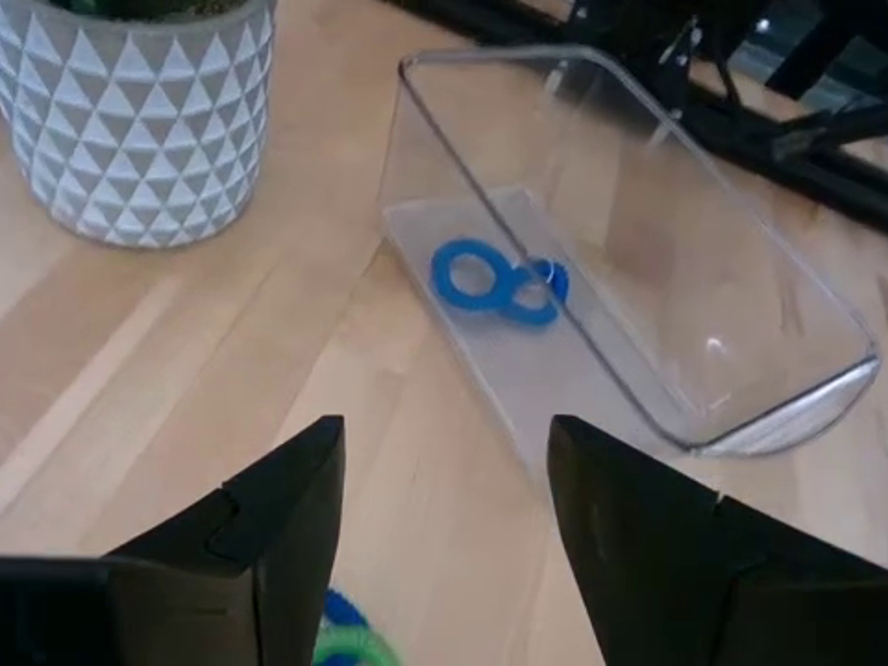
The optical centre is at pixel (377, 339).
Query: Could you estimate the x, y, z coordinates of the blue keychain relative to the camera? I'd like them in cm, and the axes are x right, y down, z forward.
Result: (7.0, -3.1, 35.8)
